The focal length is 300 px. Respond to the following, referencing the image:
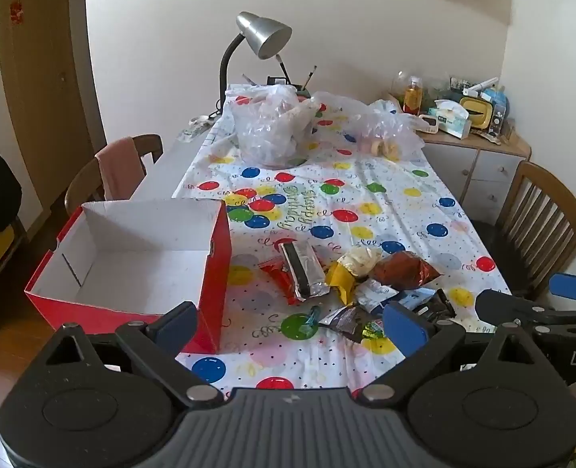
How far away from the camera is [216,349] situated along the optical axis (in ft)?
1.188

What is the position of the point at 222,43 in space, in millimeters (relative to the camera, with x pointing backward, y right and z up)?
(-951, -250, 720)

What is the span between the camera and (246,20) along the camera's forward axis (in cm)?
73.9

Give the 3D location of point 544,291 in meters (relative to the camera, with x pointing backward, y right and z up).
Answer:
(-0.806, 0.962, -0.219)

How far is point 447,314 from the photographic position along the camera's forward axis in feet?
1.247

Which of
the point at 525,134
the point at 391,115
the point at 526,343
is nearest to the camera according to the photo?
the point at 526,343

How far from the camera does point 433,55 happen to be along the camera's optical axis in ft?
3.191

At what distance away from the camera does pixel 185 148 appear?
84.3 centimetres

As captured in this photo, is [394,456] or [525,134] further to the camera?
[525,134]

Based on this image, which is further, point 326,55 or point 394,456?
point 326,55

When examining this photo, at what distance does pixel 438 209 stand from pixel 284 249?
39.4cm

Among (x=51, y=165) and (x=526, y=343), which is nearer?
(x=526, y=343)

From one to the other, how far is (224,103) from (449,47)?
0.956m

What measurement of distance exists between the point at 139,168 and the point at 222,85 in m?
0.401

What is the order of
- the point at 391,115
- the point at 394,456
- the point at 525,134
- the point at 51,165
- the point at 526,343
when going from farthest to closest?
the point at 51,165, the point at 525,134, the point at 391,115, the point at 526,343, the point at 394,456

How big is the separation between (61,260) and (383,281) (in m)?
0.499

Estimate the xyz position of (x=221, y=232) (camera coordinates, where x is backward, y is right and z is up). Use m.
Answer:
(-0.429, -0.096, 0.002)

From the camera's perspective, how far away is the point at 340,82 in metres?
1.068

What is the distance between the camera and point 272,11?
0.884 metres

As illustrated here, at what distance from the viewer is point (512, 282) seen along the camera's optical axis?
2.825ft

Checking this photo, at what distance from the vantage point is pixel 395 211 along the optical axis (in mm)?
614

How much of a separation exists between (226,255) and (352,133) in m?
0.574

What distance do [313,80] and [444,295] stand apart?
0.967 meters
